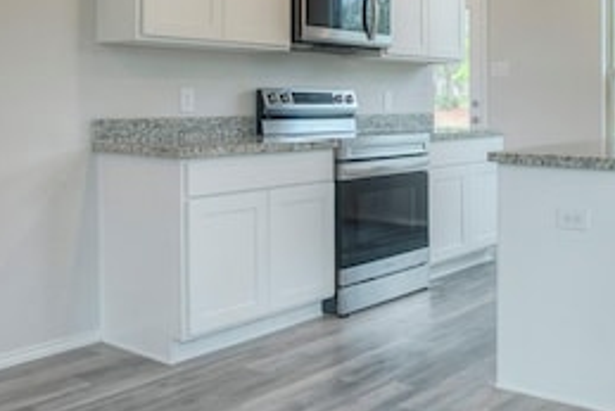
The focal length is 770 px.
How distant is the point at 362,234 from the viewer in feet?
12.9

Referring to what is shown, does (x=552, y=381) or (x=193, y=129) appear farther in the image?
(x=193, y=129)

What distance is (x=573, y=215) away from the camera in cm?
260

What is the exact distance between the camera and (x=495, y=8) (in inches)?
235

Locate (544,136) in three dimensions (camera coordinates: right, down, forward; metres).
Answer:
(1.87, -0.53, 5.82)

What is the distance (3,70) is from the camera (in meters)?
3.26

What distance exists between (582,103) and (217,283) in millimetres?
3439

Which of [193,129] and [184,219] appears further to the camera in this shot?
[193,129]

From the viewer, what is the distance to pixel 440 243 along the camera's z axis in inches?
176

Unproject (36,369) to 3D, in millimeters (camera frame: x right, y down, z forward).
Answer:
(-1024, 613, 3397)

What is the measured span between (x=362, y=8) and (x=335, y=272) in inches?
56.2

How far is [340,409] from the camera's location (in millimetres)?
2787

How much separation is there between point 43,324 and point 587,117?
3.92 metres

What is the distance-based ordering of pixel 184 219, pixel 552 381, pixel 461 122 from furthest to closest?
pixel 461 122
pixel 184 219
pixel 552 381

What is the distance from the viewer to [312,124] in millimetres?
4295

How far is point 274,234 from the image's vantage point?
3579mm

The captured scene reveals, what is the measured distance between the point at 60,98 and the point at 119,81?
0.28m

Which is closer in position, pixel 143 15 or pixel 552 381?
pixel 552 381

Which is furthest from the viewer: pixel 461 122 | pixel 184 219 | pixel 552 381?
pixel 461 122

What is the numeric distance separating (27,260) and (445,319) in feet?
6.03

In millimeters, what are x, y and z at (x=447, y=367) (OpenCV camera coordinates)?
(570, 632, 3130)

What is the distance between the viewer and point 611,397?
2581 millimetres

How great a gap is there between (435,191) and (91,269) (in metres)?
1.84
